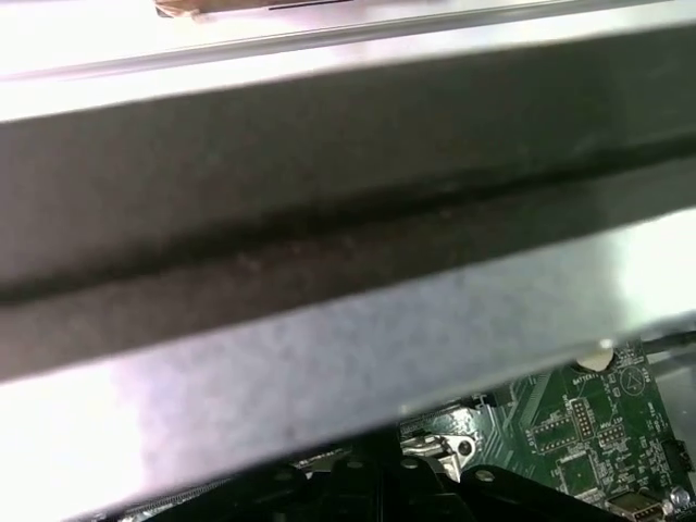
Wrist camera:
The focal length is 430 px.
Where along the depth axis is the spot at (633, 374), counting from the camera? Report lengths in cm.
19.1 cm

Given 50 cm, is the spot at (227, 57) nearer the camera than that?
yes

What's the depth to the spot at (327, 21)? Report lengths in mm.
218 mm

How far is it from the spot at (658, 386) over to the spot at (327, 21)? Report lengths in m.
0.245 m

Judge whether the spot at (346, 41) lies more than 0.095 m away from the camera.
yes

